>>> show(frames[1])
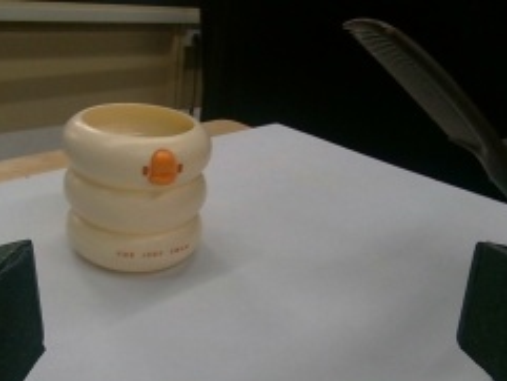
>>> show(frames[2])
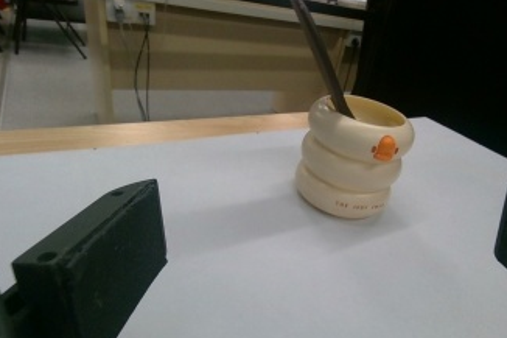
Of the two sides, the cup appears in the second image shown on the right.
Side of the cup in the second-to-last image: left.
